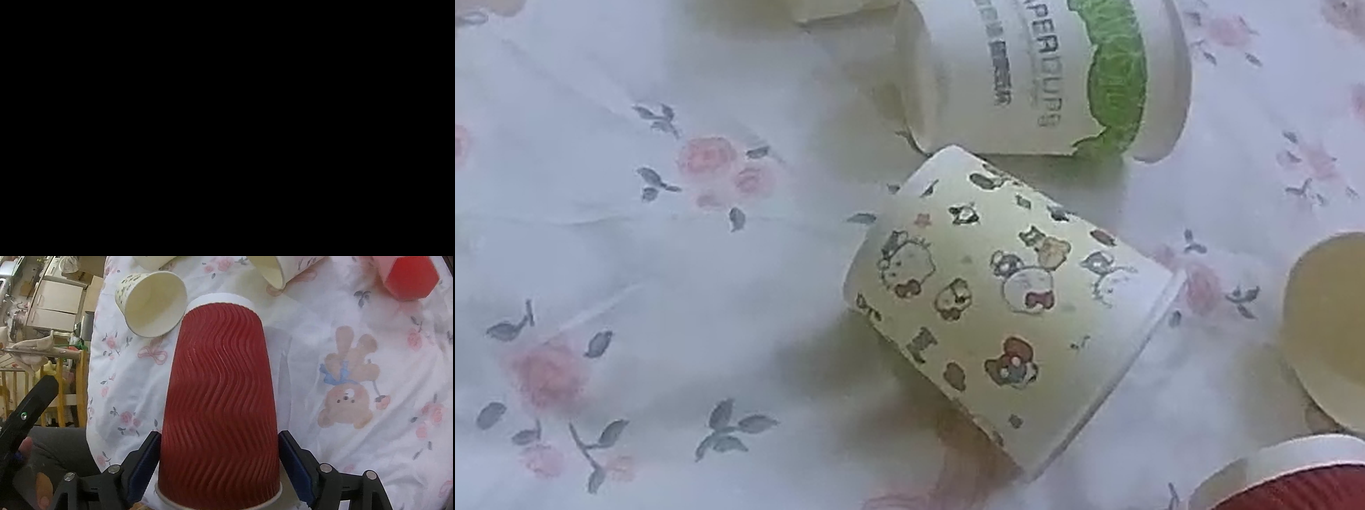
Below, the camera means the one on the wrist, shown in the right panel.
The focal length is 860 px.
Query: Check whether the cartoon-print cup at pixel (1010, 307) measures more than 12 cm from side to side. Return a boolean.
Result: False
